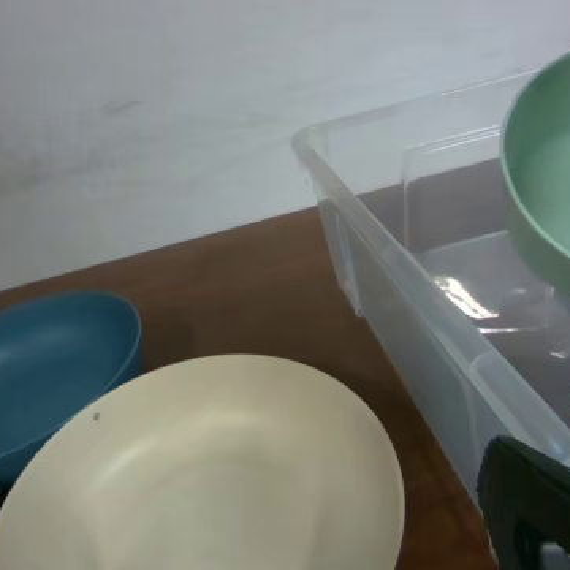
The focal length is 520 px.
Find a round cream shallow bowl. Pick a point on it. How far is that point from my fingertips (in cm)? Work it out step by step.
Where the fingertips would meet: pixel (236, 468), depth ≈ 9.5 cm
Round cream shallow bowl: pixel (224, 467), depth ≈ 31.2 cm
Ahead = object depth − fingertip depth = 31.2 − 9.5 = 21.7 cm
Right of the fingertips ≈ -1.0 cm
Down from the fingertips ≈ 7.7 cm
Straight-line distance = √(ahead² + right² + down²) = √(21.7² + (-1.0)² + 7.7²) = 23.0 cm
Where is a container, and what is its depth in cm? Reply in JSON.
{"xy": [561, 374], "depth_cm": 31.4}
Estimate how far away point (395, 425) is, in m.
0.318
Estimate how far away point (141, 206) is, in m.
0.595
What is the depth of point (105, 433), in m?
0.315
